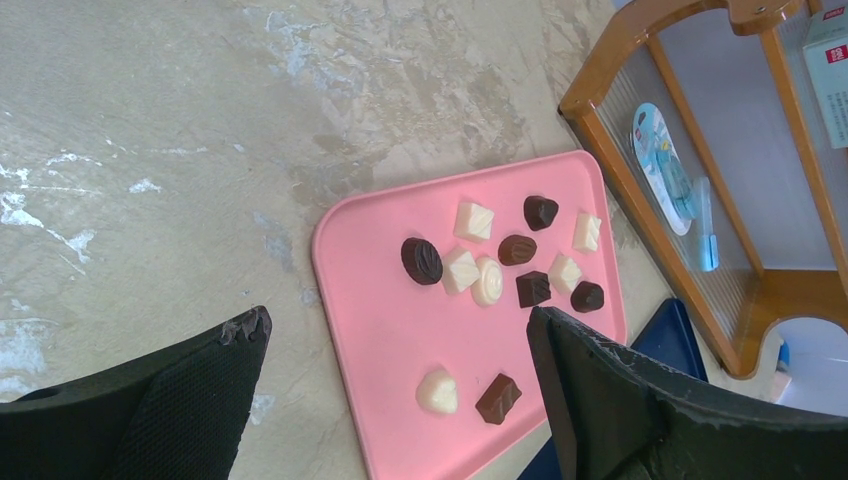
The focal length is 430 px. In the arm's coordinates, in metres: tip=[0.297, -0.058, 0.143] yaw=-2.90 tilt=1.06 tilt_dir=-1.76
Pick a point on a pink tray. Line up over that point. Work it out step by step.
Pink tray: at (407, 329)
Going straight down, the gripper lands at: (282, 301)
Error right in the picture ≈ 0.087 m
Error up in the picture ≈ -0.022 m
Picture right, in the arm's axes = (cos(yaw), sin(yaw)) = (cos(-2.90), sin(-2.90)) = (-0.971, -0.239)
Picture up, in the arm's axes = (-sin(yaw), cos(yaw)) = (0.239, -0.971)
Move = error right · picture right + error up · picture up = 0.087 · (-0.971, -0.239) + (-0.022) · (0.239, -0.971) = (-0.090, 0.001) m
Goal = tip + move = (0.297, -0.058) + (-0.090, 0.001) = (0.207, -0.057) m
Length of the move = √((-0.090)² + 0.001²) = 0.090 m
Lined up before moving (within 0.02 m)? 0.090 ≥ 0.02, so no
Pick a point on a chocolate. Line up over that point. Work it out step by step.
Chocolate: at (496, 402)
Going straight down, the gripper lands at: (282, 301)
Error right in the picture ≈ 0.162 m
Error up in the picture ≈ -0.081 m
Picture right, in the arm's axes = (cos(yaw), sin(yaw)) = (cos(-2.90), sin(-2.90)) = (-0.971, -0.239)
Picture up, in the arm's axes = (-sin(yaw), cos(yaw)) = (0.239, -0.971)
Move = error right · picture right + error up · picture up = 0.162 · (-0.971, -0.239) + (-0.081) · (0.239, -0.971) = (-0.177, 0.040) m
Goal = tip + move = (0.297, -0.058) + (-0.177, 0.040) = (0.120, -0.018) m
Length of the move = √((-0.177)² + 0.040²) = 0.181 m
Lined up before moving (within 0.02 m)? 0.181 ≥ 0.02, so no
